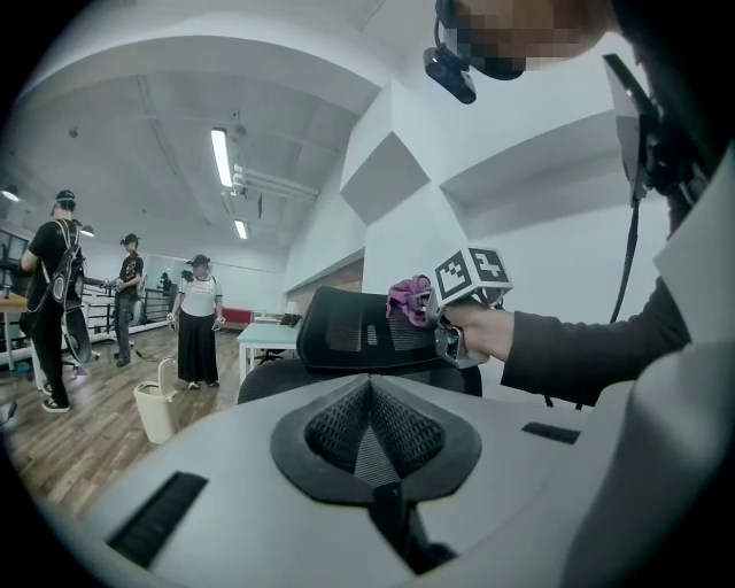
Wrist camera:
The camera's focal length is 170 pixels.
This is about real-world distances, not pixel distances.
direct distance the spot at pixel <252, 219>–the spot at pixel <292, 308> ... 235cm
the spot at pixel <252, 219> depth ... 320cm
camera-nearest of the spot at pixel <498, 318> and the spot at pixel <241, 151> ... the spot at pixel <498, 318>
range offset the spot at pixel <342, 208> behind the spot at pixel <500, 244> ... 94cm
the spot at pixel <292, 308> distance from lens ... 259cm
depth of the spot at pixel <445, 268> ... 23cm
